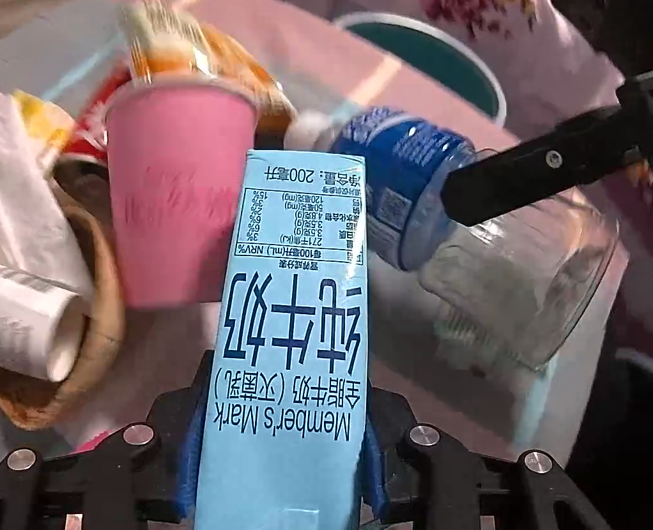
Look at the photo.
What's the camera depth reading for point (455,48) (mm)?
469
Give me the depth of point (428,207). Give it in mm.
143
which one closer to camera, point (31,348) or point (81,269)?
point (31,348)
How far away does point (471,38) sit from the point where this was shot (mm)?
497
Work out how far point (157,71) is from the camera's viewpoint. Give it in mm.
138
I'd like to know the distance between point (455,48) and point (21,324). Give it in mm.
567
